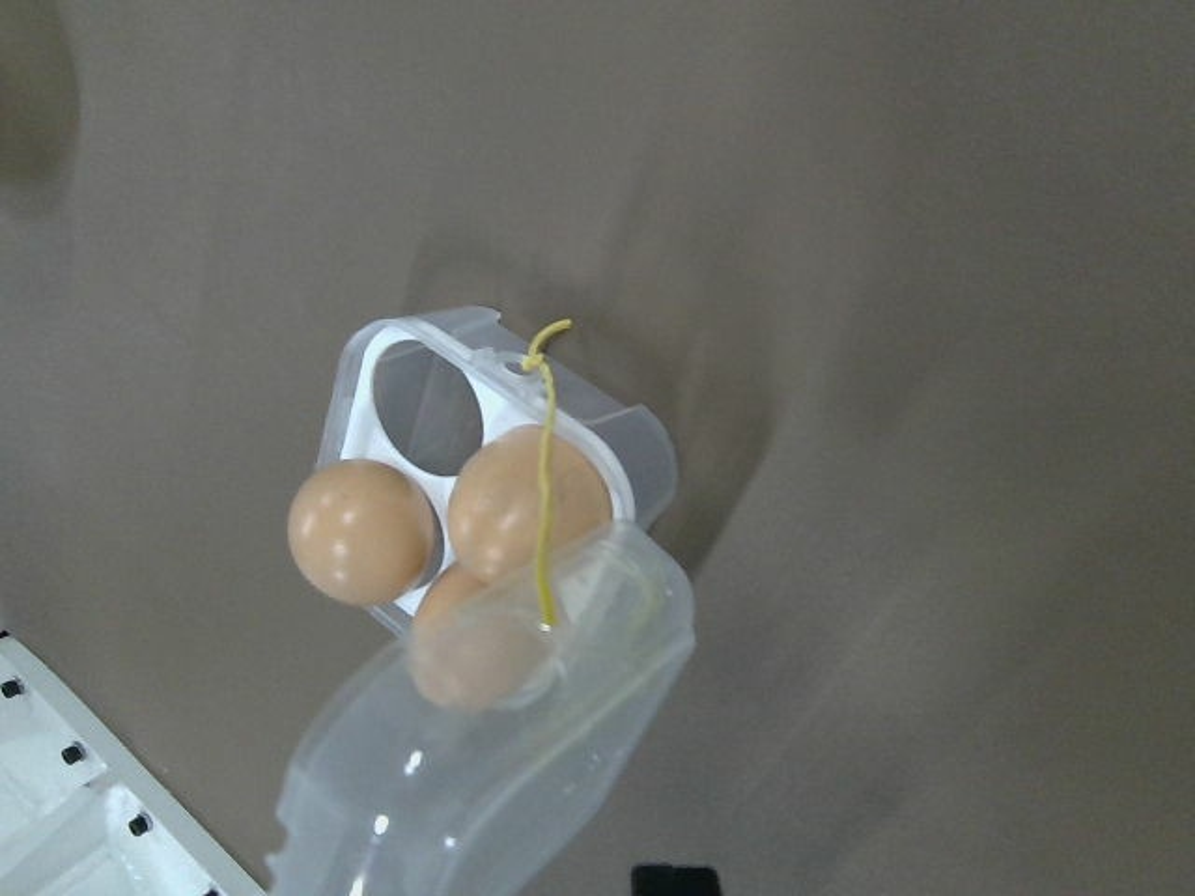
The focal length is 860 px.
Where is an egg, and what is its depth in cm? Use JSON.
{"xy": [363, 521], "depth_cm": 24.7}
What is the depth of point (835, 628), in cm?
24.2
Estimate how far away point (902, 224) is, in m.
0.200
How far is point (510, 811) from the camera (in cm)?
15.7
